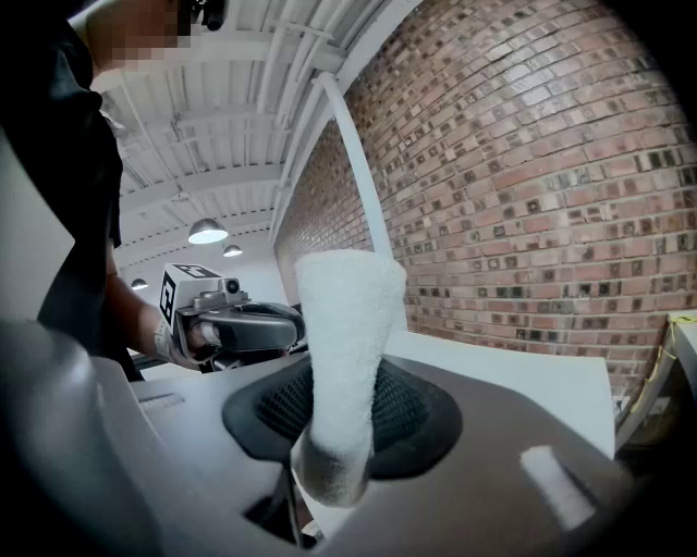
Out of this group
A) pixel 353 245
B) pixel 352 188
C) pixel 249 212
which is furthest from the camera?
pixel 249 212

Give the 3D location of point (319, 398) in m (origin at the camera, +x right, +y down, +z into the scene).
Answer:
(-0.016, 0.072, 0.081)

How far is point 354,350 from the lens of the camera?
83mm

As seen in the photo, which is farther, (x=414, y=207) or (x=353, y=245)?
(x=353, y=245)

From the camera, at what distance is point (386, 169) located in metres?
0.86

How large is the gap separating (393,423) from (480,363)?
1.622 ft

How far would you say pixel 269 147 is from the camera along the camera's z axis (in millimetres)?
1717

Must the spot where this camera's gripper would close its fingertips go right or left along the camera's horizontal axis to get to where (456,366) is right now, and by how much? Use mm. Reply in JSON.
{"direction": "right", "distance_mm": 324}

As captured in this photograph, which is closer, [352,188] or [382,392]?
[382,392]

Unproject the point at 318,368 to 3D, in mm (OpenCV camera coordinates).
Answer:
(-17, 53, 85)

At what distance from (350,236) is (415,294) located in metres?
0.71

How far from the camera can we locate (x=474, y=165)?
49.1cm

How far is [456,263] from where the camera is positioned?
0.69 meters

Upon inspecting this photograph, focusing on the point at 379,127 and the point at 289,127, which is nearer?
the point at 379,127

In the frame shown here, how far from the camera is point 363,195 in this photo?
0.85m

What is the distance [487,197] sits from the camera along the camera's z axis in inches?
19.43

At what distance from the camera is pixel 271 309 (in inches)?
5.77

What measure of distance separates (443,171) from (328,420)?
2.898 feet

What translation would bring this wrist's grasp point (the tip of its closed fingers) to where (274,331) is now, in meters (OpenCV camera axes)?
(-0.050, -0.009, 0.011)

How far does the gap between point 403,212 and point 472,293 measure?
55.1 cm

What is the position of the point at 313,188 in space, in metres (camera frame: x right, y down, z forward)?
(-0.388, -0.958, 1.688)

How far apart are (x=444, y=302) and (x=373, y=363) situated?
865mm

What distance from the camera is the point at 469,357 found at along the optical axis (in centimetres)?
40.2

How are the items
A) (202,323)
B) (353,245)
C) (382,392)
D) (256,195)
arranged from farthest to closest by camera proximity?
(256,195) > (353,245) > (202,323) > (382,392)

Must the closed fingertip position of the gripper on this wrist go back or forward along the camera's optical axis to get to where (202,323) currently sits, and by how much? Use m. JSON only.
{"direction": "forward", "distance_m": 0.020}

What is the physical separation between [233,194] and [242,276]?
2004mm

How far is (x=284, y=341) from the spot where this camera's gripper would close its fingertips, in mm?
43
